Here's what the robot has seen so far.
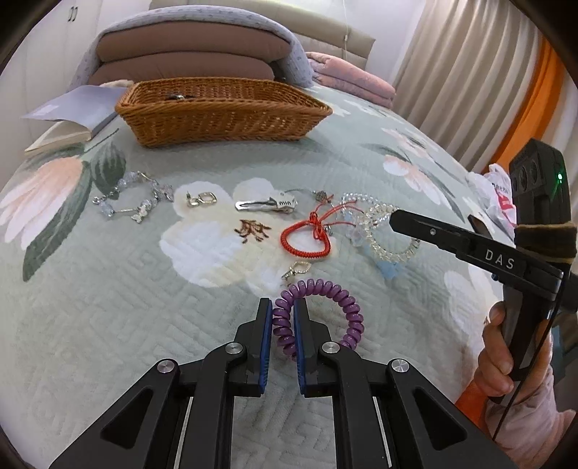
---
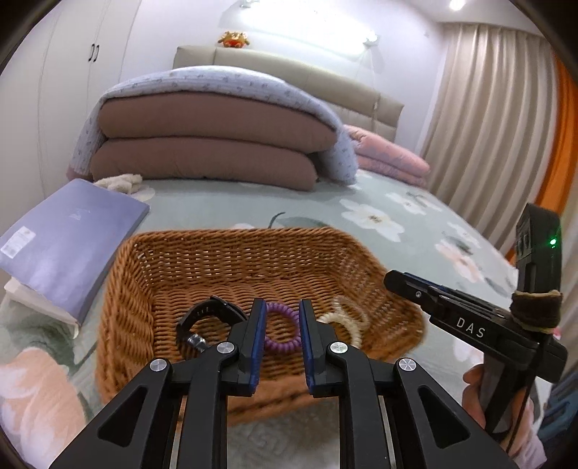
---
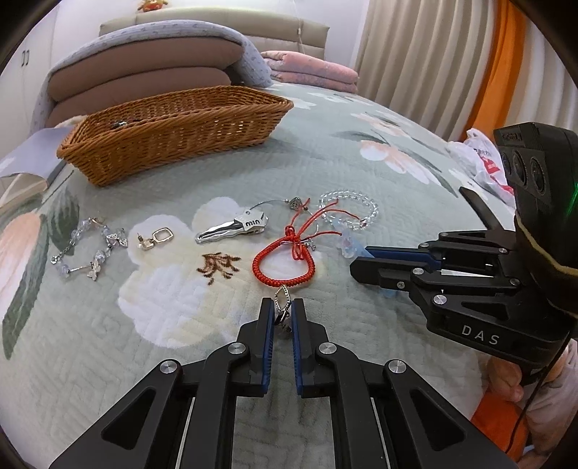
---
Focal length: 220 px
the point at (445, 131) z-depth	1208 mm
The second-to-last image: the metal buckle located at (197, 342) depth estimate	137 mm
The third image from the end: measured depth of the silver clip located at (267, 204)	196 mm
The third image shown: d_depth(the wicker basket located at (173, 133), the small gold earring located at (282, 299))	50 mm
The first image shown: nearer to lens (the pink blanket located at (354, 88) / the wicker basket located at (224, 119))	the wicker basket
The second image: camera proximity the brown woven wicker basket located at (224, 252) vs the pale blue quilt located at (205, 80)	the brown woven wicker basket
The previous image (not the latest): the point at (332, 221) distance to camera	477 mm
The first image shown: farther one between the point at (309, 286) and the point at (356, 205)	the point at (356, 205)
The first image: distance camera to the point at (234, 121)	231 mm
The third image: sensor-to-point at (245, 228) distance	161 mm
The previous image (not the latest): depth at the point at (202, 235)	228 mm
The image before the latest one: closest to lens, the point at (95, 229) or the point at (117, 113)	the point at (95, 229)
